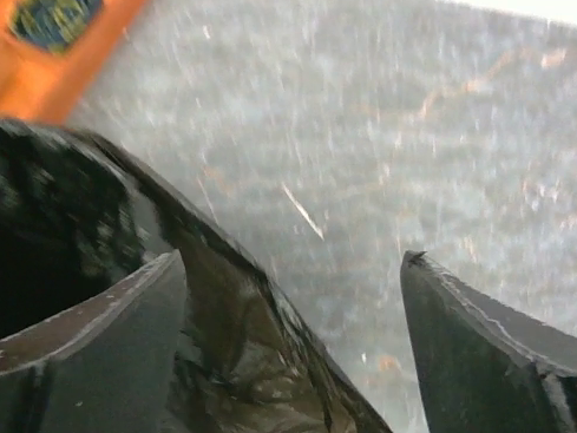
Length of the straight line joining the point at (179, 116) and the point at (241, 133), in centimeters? 7.2 cm
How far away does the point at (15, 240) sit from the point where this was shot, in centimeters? 29.0 cm
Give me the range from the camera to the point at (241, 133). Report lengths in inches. 21.7 in
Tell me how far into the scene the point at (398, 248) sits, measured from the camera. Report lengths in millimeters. 501 mm
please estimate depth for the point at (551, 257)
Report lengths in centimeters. 49.3 cm
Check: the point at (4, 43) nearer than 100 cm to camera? yep
